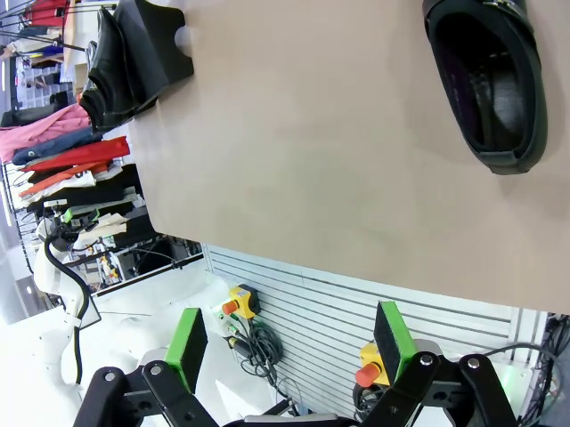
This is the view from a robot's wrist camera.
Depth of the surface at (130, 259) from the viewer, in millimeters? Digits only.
3358
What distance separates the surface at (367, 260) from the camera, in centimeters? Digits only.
41.6
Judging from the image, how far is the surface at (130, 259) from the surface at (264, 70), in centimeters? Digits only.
344.7
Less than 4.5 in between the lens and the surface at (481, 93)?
No.
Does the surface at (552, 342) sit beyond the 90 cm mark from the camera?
No.
